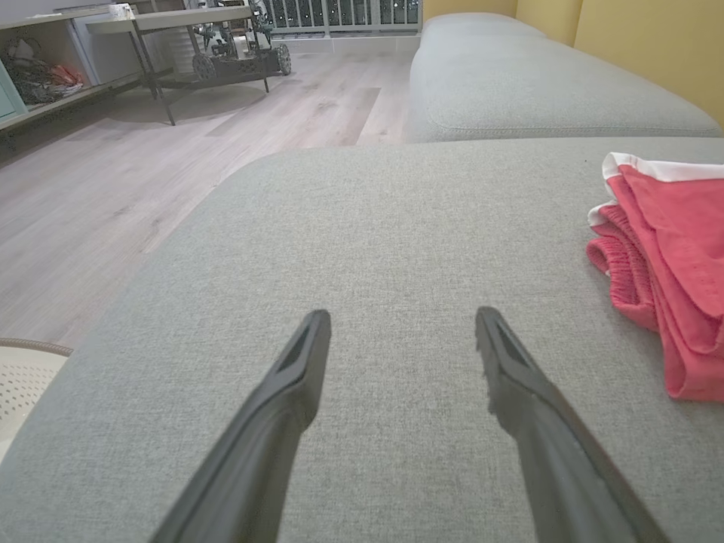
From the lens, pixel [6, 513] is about 7 inches away.
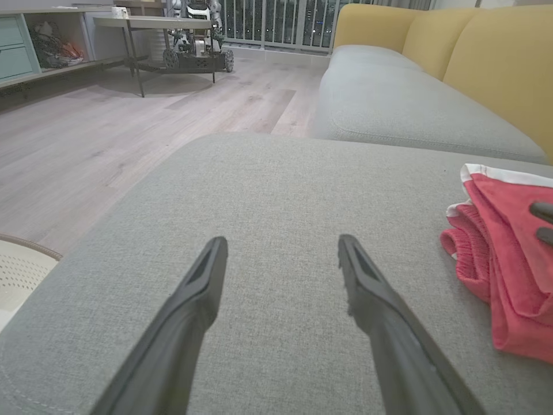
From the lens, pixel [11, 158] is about 45 inches away.
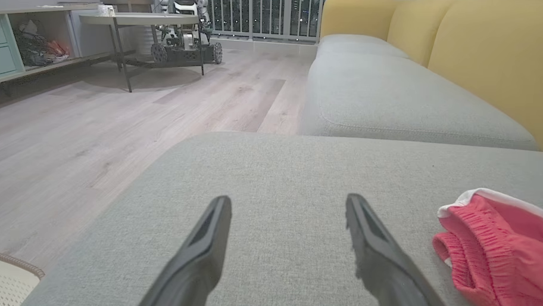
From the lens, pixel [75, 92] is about 80 inches away.
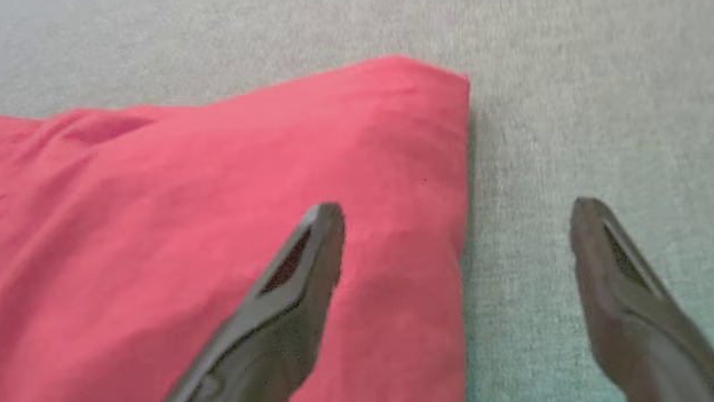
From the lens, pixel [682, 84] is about 7 inches away.
